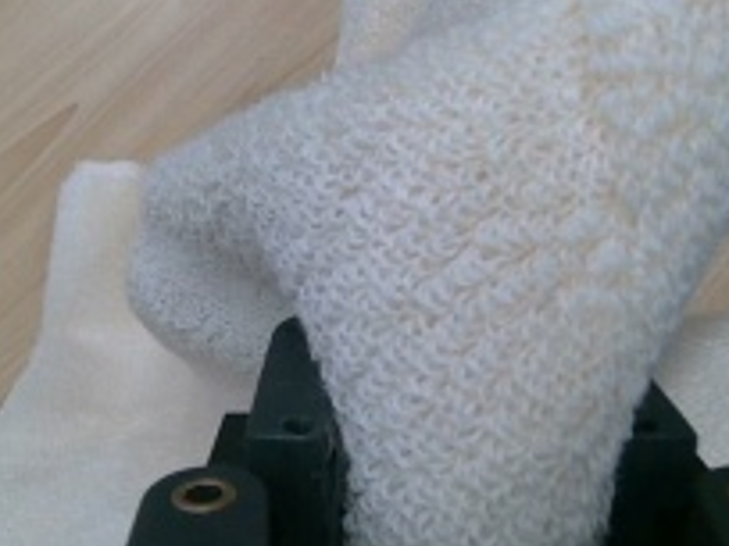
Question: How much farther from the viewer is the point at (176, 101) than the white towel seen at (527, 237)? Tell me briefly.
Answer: 23.1 centimetres behind.

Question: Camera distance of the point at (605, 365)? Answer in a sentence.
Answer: I'd estimate 7.8 centimetres.

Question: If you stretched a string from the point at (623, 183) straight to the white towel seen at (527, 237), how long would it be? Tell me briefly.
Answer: Around 1.1 centimetres.

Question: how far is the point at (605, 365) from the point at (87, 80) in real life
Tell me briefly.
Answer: Roughly 28.7 centimetres.

